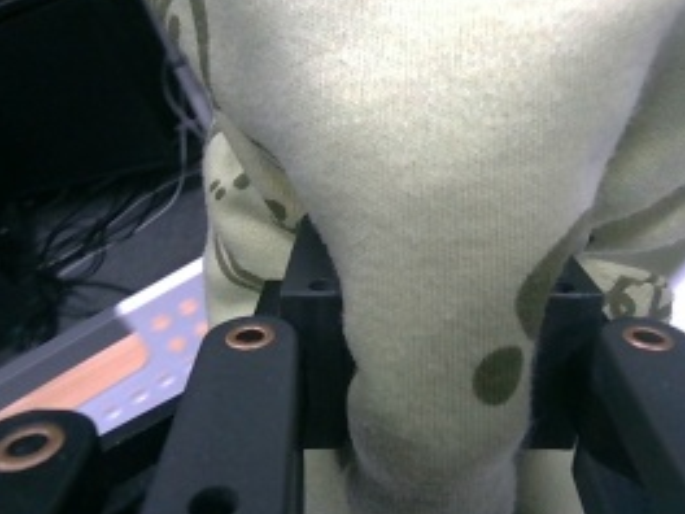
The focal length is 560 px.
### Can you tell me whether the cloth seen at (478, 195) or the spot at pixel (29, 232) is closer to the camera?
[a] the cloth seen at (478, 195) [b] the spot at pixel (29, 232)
a

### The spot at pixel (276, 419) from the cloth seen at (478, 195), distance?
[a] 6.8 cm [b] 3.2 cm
b

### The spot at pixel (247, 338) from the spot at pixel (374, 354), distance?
1.9 cm.

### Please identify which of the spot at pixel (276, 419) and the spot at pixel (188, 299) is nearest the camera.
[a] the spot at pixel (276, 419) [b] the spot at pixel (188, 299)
a

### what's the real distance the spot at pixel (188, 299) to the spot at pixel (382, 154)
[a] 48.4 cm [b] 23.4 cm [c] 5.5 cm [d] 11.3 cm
b

